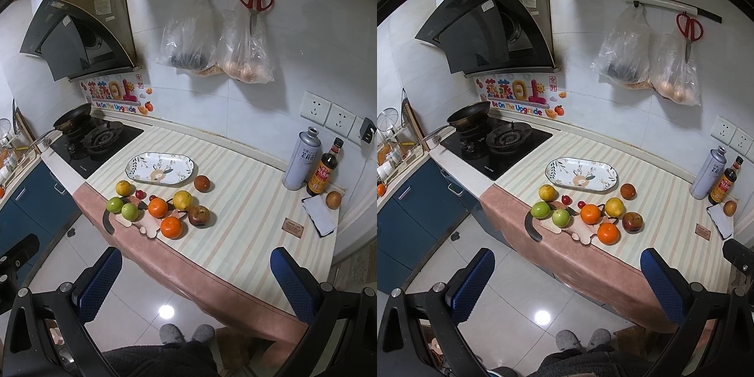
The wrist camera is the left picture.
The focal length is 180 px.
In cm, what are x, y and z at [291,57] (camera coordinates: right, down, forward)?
(29.2, -38.9, 35.0)

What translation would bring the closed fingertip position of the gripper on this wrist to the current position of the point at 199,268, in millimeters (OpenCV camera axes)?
(21, 177, 332)

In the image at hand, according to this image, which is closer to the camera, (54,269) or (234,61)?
(234,61)

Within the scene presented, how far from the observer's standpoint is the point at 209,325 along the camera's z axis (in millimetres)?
906

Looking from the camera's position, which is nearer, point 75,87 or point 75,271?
point 75,87

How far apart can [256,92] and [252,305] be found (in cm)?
65.1

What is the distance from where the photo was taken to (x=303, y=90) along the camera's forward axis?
1.328 feet

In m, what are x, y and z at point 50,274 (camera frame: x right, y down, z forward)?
(-1.322, 0.788, 1.174)

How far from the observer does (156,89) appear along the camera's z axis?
30.03 inches

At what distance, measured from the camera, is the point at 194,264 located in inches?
18.41

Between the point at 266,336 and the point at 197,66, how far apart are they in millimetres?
833

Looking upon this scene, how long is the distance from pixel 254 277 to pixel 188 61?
0.67m

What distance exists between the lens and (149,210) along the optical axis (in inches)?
22.06

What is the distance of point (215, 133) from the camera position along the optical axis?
767 millimetres

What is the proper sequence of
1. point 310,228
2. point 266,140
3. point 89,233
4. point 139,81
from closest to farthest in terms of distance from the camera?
point 310,228, point 266,140, point 139,81, point 89,233

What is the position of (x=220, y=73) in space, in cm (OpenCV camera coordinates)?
(11.0, -41.0, 53.7)

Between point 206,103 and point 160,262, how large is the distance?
611mm

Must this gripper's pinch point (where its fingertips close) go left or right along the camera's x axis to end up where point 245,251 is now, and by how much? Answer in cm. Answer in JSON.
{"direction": "right", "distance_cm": 15.8}

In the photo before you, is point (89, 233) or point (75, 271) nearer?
point (75, 271)

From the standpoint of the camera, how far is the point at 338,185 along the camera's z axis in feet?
1.71

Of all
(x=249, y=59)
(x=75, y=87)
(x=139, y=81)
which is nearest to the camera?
(x=249, y=59)

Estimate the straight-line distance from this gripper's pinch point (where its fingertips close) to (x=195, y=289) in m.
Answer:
0.37

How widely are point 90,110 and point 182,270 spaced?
1148 millimetres

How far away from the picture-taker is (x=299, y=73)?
0.37 metres

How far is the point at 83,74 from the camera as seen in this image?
82.7 cm

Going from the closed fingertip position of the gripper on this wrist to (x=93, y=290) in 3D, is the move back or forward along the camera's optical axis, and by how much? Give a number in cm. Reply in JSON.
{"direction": "back", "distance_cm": 5.2}

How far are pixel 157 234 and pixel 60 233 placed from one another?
1467 mm
